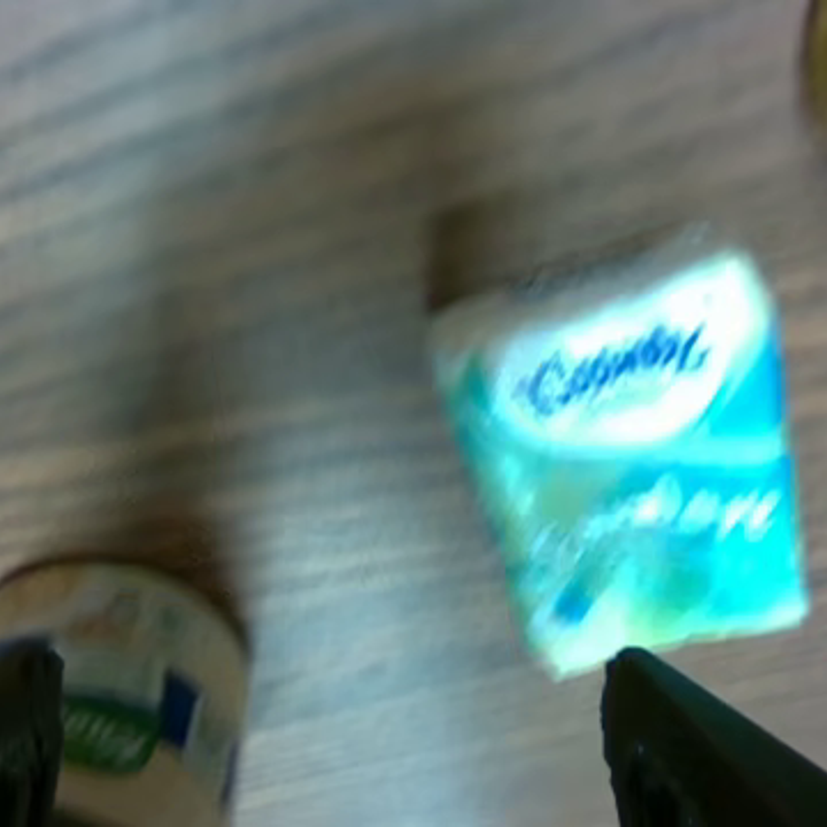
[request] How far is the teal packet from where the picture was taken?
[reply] About 0.116 metres.
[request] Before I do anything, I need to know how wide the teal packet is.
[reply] About 0.051 metres.
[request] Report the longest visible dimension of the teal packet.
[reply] About 0.073 metres.
